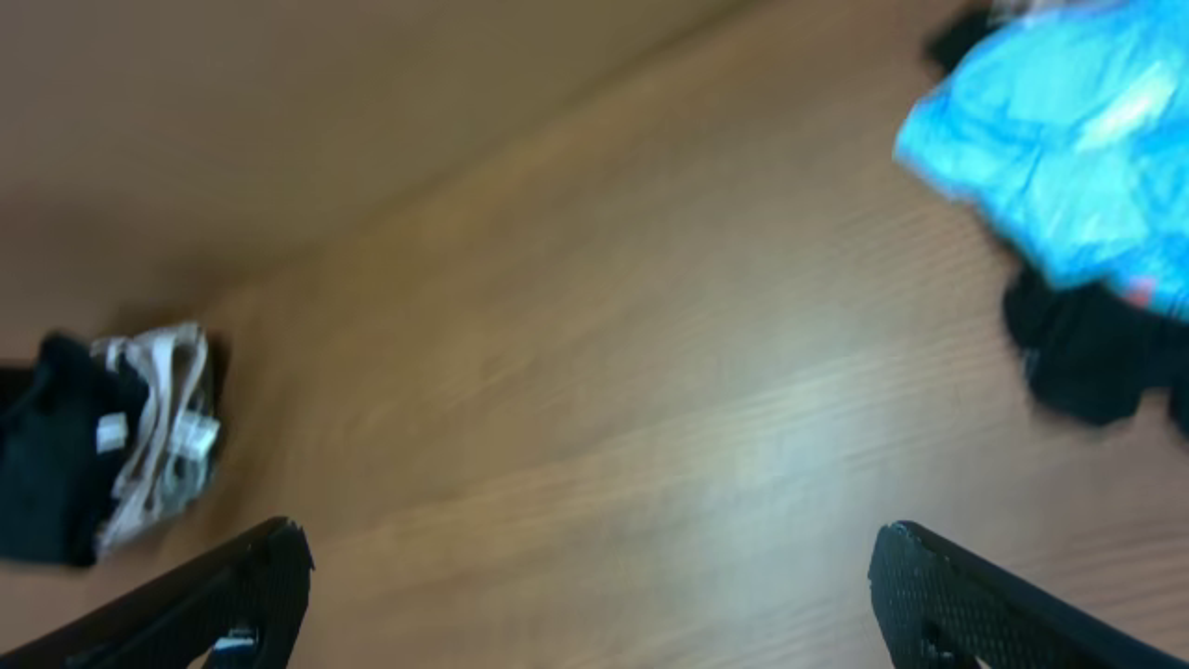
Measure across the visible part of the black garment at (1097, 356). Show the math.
Real span ~ 8.6 cm
Endpoints: (1083, 418), (1113, 293)
Span in the image = sqrt((1113 - 1083)**2 + (418 - 293)**2) = 129 px
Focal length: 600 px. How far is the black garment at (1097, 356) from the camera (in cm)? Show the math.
Distance from the camera = focal length * real span / span in the image = 600 * 8.6 / 129 = 40.0 cm
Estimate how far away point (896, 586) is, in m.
0.088
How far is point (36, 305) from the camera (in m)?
0.739
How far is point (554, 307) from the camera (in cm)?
60.7
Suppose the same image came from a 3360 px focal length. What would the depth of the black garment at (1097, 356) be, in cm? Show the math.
Distance from the camera = focal length * real span / span in the image = 3360 * 8.6 / 129 = 224.0 cm
